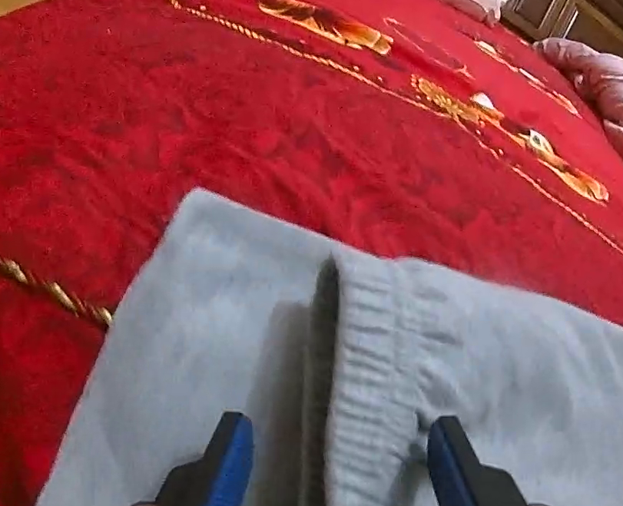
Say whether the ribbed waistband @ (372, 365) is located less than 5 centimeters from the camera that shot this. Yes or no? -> No
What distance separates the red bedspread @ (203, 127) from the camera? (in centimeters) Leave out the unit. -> 21.9
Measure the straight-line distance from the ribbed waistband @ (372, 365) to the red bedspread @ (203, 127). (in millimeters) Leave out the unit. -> 148
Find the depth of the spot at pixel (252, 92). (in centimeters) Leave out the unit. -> 26.1
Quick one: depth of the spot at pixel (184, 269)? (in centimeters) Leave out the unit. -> 15.4
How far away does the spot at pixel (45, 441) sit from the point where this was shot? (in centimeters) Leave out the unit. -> 11.8
